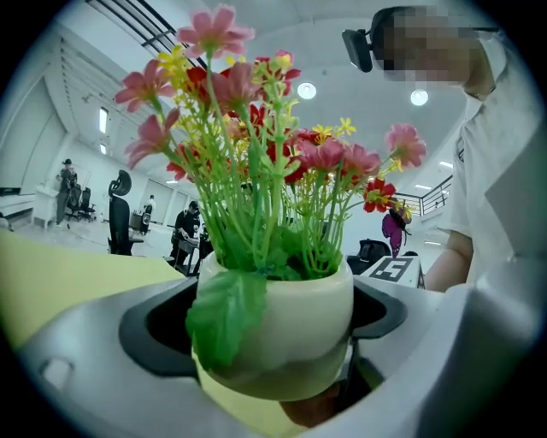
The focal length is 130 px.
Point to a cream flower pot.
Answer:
(282, 307)

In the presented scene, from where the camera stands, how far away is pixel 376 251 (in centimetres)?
86.3

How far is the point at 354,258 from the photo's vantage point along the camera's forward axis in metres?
1.05
